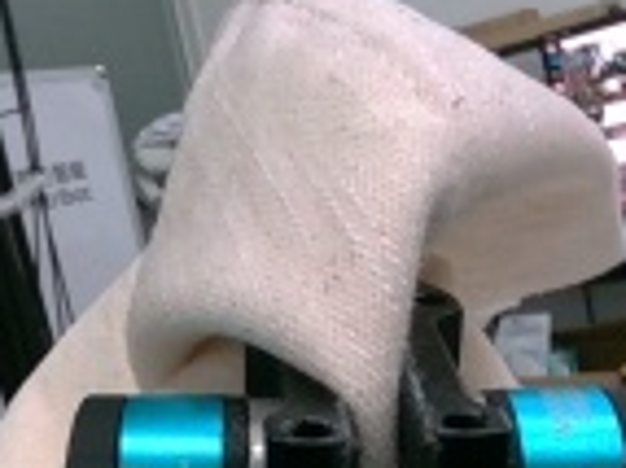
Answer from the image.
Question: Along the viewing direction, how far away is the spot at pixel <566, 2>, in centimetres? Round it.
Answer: The camera is 319 cm from the spot at pixel <566, 2>.

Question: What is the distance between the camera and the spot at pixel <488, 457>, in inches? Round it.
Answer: Looks like 3 in.

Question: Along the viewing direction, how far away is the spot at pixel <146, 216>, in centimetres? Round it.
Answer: 299 cm.

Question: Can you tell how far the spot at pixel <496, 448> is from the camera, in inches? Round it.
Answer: Looks like 3 in.

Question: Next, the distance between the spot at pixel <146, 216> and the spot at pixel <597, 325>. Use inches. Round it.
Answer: Just about 56 in.

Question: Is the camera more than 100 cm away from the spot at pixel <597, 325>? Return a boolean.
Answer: true

